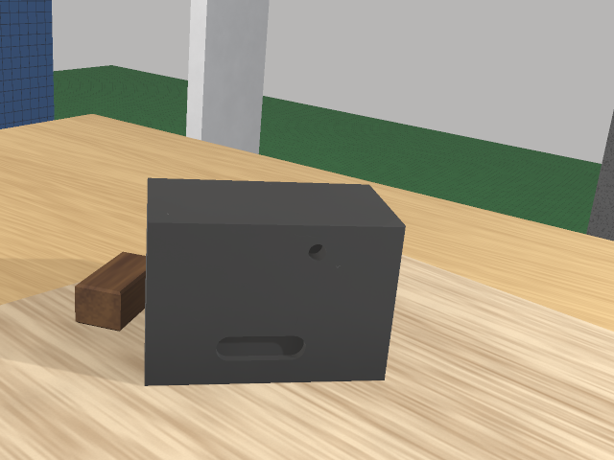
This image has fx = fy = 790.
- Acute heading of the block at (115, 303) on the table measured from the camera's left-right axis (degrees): 75 deg
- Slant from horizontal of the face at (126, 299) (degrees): 90 deg
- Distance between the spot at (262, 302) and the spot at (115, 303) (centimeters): 8.5 centimeters
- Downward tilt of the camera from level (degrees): 20 deg
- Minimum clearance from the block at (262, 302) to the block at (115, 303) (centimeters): 0.6 centimeters
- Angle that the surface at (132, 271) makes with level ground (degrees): 0 deg
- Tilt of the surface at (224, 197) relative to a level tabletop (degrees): 0 deg
